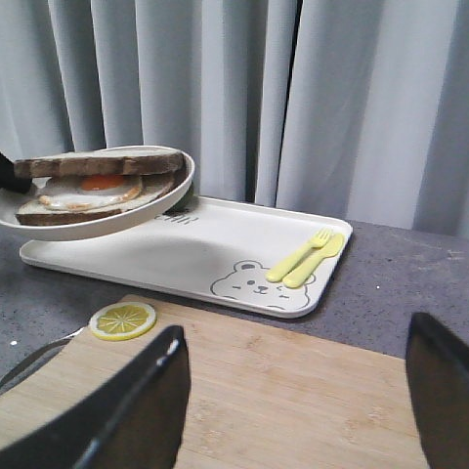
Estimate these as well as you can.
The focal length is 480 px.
Question: What's the sideways correction so the jaws line up with the bread at 120,160, in cm?
Answer: 16.3 centimetres left.

Question: left or right of the gripper, the wooden cutting board at 282,400?
Answer: Left.

Question: Estimate the left/right move needed to align the gripper with the sandwich at 90,186. Answer in cm.
Answer: 19.6 centimetres left.

Question: Tell me the up/down offset of the wooden cutting board at 282,400 relative to the end effector's line of sight in the wrist image. Answer in cm.
Answer: 19.1 centimetres down.

Question: Say the depth of the sandwich at 90,186. Answer in cm.
Answer: Approximately 45.7 centimetres.

